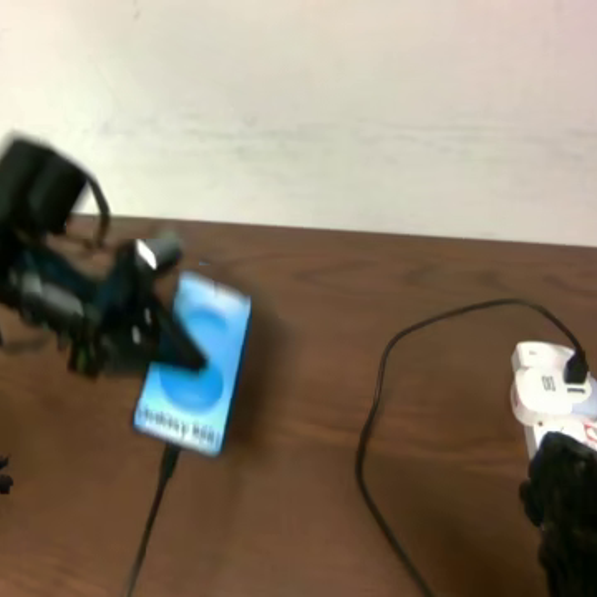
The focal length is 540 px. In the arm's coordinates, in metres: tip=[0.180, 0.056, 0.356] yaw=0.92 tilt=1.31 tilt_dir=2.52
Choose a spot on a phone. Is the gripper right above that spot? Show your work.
Phone: at (188, 397)
Spot straight below the gripper: below the image
Gap right in the image ≈ -0.074 m
Gap up in the image ≈ 0.220 m
Image right, in the arm's axes = (cos(yaw), sin(yaw)) = (cos(0.92), sin(0.92)) = (0.606, 0.796)
Image up, in the arm's axes = (-sin(yaw), cos(yaw)) = (-0.796, 0.606)
Move = gap right × image right + gap up × image up = -0.074 × (0.606, 0.796) + 0.220 × (-0.796, 0.606) = (-0.220, 0.074) m
Goal = tip + move = (0.180, 0.056) + (-0.220, 0.074) = (-0.040, 0.130) m
Distance to move = √((-0.220)² + 0.074²) = 0.232 m
Lined up (within 0.02 m)? 0.232 ≥ 0.02, so no
